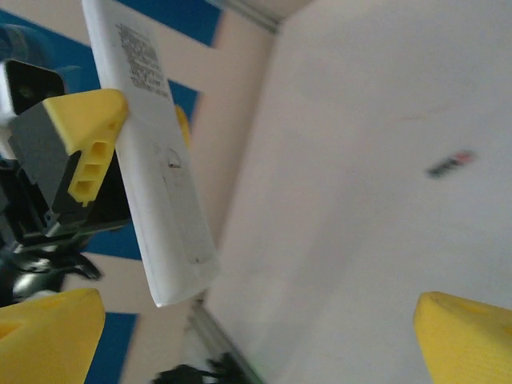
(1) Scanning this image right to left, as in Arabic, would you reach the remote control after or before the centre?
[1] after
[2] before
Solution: 1
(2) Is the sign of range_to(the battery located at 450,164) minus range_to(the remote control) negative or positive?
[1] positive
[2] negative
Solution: 1
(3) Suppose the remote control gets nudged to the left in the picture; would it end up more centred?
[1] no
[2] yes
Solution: 1
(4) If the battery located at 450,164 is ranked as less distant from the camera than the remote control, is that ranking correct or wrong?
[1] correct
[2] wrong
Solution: 2
